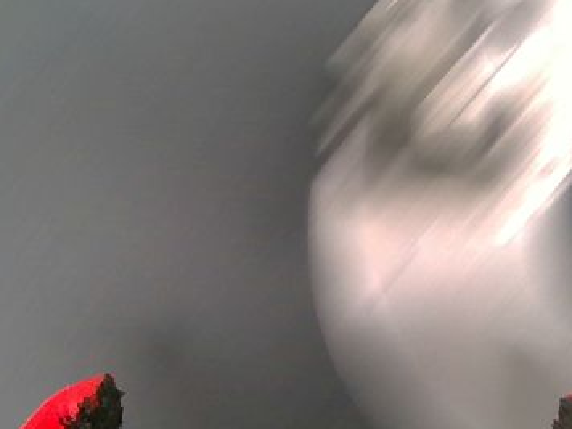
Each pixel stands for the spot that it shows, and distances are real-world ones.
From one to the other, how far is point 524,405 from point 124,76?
10.5 cm

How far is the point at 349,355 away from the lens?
0.129m

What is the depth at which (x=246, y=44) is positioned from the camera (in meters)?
0.121

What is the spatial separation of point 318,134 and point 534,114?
0.041m

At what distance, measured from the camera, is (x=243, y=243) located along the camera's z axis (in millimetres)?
125

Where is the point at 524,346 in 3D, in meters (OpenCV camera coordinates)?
(0.049, 0.027, 0.126)

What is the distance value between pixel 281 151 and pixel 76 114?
0.132 feet

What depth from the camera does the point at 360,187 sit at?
12.3 centimetres

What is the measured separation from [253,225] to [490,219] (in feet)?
0.152

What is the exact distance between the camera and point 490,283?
4.86 inches

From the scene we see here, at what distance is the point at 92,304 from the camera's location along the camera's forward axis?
125 millimetres

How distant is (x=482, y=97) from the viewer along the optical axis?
0.387 feet

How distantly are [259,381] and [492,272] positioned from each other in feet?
0.171

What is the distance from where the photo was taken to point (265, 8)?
121 millimetres

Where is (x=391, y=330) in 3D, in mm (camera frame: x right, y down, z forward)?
(21, 24, 126)

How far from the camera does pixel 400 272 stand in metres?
0.122

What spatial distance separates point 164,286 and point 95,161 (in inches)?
1.11

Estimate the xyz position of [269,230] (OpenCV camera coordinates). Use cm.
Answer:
(-0.3, 0.3, 12.5)
